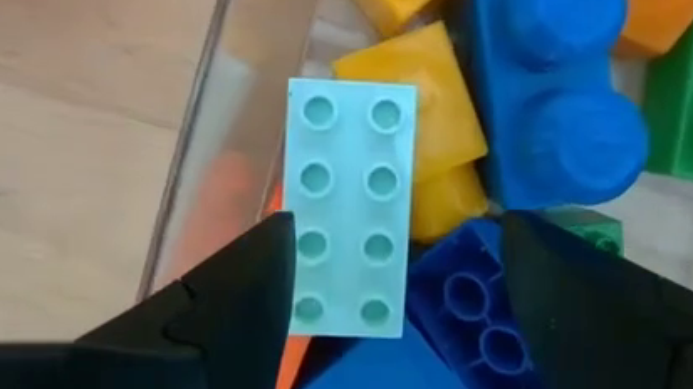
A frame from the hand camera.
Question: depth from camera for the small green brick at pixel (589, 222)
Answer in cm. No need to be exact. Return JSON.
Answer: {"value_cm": 16}

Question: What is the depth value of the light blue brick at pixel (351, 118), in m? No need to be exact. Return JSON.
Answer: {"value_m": 0.13}

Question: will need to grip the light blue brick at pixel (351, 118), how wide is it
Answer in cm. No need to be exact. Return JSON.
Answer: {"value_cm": 3}

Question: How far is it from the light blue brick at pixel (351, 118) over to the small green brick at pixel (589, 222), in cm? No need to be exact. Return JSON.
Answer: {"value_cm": 8}

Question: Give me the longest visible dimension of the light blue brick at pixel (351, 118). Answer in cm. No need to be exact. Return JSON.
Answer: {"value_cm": 6}

